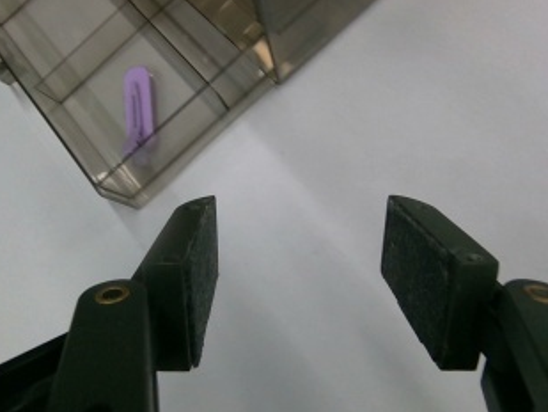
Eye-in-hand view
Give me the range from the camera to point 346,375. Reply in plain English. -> I'd say 15.5 centimetres.
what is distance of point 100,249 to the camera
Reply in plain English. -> 18.3 centimetres from the camera.
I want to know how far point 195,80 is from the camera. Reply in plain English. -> It's roughly 19.4 centimetres from the lens.
